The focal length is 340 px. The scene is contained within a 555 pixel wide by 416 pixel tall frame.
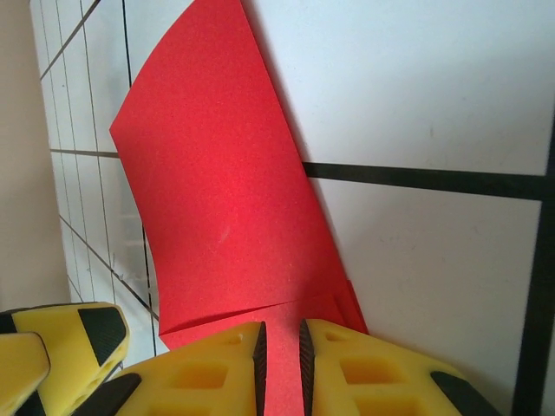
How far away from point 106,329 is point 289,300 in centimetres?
11.2

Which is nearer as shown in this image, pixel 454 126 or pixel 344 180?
pixel 454 126

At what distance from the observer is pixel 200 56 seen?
0.115 m

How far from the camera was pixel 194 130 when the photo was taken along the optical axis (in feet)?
0.402

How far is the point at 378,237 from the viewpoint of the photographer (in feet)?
0.259

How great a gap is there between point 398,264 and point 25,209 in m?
0.626

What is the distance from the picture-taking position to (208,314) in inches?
5.17

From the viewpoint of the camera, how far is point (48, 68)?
421 millimetres

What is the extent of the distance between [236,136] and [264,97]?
0.052 ft

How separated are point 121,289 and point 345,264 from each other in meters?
0.246

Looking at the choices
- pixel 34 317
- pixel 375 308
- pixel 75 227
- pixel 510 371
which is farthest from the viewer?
pixel 75 227

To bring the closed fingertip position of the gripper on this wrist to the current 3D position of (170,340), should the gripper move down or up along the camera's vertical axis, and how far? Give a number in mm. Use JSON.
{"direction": "down", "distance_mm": 24}

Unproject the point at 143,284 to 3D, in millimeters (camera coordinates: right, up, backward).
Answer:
(-90, -49, -230)

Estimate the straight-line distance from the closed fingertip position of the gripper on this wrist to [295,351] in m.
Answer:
0.011

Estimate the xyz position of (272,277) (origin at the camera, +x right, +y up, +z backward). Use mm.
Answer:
(-1, -20, -103)

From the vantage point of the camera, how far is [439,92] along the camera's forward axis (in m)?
0.064

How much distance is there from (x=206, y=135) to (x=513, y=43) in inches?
3.51

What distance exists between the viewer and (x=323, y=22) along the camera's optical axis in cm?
8.3

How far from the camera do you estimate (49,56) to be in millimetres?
403

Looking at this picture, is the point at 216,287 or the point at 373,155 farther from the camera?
the point at 216,287

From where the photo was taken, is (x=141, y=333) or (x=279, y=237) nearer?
(x=279, y=237)

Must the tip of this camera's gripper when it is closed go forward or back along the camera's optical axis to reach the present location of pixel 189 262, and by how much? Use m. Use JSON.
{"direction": "forward", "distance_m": 0.044}

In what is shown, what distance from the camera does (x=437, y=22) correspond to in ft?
0.205

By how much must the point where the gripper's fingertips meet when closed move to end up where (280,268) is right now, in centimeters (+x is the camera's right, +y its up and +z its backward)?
(-0.1, 1.8, -0.8)

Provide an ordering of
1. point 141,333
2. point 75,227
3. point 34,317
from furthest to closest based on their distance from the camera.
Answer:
1. point 75,227
2. point 141,333
3. point 34,317

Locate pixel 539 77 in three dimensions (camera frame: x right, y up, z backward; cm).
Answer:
(4.0, 2.1, -5.2)

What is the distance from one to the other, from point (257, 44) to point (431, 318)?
0.281 ft
